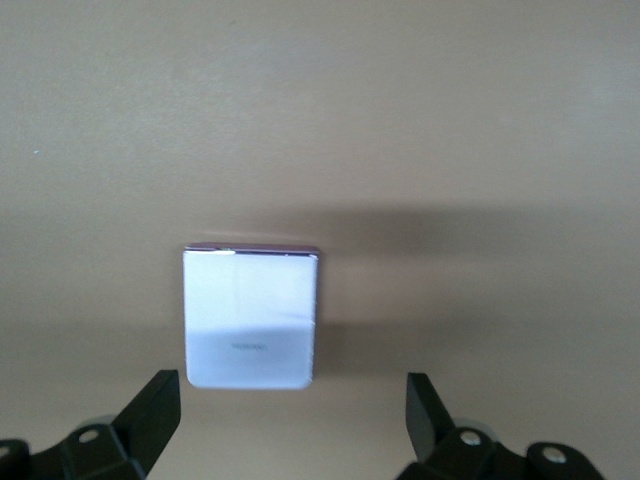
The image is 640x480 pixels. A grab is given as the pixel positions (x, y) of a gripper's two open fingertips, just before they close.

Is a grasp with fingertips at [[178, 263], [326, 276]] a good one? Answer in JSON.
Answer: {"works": true}

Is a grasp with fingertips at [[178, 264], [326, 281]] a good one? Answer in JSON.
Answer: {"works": true}

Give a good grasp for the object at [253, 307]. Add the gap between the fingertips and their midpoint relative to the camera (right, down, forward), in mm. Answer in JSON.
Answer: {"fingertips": [[179, 311], [325, 316]], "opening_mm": 90, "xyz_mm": [-43, 45, 239]}

